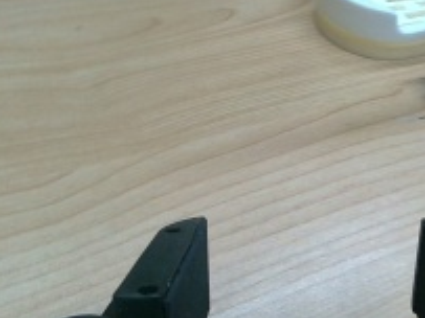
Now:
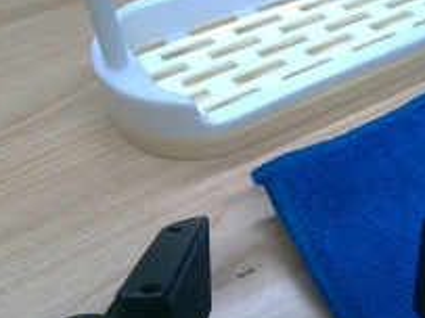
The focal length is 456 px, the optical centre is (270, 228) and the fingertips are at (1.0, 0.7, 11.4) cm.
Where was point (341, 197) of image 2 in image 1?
out of view
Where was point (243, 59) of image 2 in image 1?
[409, 5]
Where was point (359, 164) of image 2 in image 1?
out of view
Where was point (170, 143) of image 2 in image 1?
[368, 42]
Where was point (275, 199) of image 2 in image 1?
out of view
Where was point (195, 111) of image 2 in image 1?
[395, 19]
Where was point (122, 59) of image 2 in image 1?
out of view
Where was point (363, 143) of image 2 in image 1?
out of view
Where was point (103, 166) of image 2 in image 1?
[320, 53]
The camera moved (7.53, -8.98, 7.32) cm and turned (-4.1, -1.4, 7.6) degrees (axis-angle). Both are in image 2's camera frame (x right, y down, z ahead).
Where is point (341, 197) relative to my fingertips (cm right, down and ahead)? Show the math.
Match in image 1: out of view, so can't triangulate
Depth by eye ≈ 13.9 cm
Right of the camera = (x - centre x) * depth / focal length = (341 - 270) * 13.9 / 456 = 2.2 cm
Down from the camera = (y - centre y) * depth / focal length = (197 - 228) * 13.9 / 456 = -0.9 cm
Offset = (right, down, depth) - fingertips = (2.2, -0.9, 13.9) - (1.0, 0.7, 11.4) = (1.2, -1.6, 2.5) cm
Between the fingers? no
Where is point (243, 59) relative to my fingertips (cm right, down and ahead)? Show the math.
Match in image 1: (409, 5)
Lens distortion: small
Corrected for the turn = (409, 5) rotated by (4.1, 1.4, -7.6) degrees = (393, -57)
Disparity in x = 393 - 243 = 150 px
Pixels from centre = 393 - 270 = 123 px
Depth = (focal length * move right - pixels from centre * move ahead) / disparity = (456 * 7.53 - 123 * 7.32) / 150 = (3433.68 - 900.36) / 150 = 2533.32 / 150 = 16.9 cm
Right of the camera = (x - centre x) * depth / focal length = (243 - 270) * 16.9 / 456 = -1.0 cm
Down from the camera = (y - centre y) * depth / focal length = (59 - 228) * 16.9 / 456 = -6.3 cm
Offset = (right, down, depth) - fingertips = (-1.0, -6.3, 16.9) - (1.0, 0.7, 11.4) = (-2.0, -7.0, 5.5) cm
Between the fingers? no
